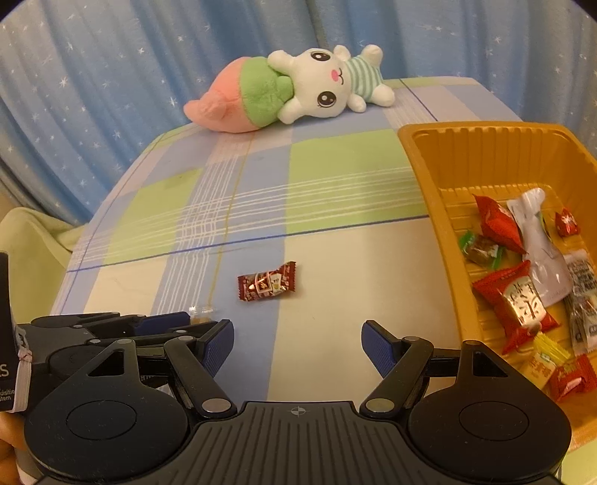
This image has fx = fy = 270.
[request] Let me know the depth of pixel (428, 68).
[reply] Somewhere near 0.47 m.
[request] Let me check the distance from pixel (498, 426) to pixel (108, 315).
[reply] Just about 0.25 m.
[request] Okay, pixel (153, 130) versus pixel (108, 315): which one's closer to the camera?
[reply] It's pixel (108, 315).
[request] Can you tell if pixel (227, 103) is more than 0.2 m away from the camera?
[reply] Yes.
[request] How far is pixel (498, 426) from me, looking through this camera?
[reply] About 0.04 m from the camera.
